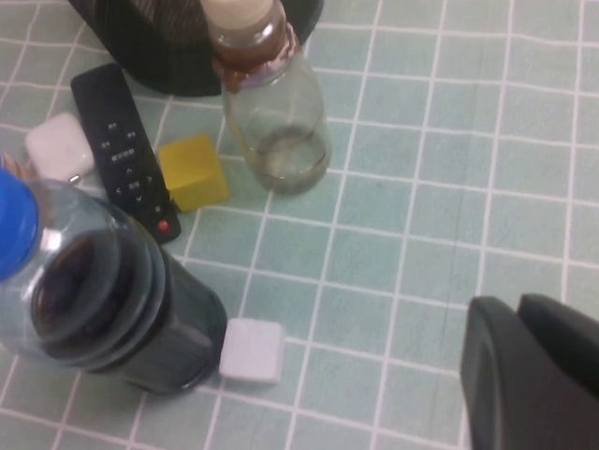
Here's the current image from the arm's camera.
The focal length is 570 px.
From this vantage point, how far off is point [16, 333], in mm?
210 mm
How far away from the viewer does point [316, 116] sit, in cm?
33.8 cm
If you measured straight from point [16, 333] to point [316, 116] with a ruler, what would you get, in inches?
8.0 in
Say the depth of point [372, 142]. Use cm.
40.5 cm
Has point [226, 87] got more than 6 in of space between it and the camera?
yes
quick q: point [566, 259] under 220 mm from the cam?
no
